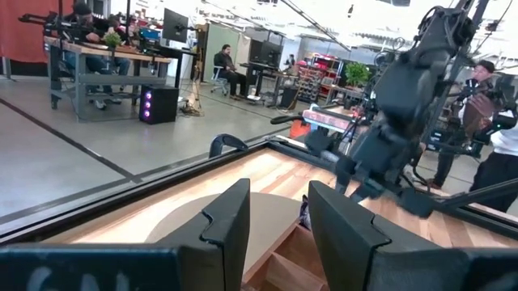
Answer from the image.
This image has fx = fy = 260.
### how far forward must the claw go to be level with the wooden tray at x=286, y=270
around 13.3 cm

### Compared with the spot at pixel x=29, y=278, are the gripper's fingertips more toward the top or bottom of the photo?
top

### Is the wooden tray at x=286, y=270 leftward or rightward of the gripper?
right

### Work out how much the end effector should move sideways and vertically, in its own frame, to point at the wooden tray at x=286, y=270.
1.9 cm right; 17.5 cm down

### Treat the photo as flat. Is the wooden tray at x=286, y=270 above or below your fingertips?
below

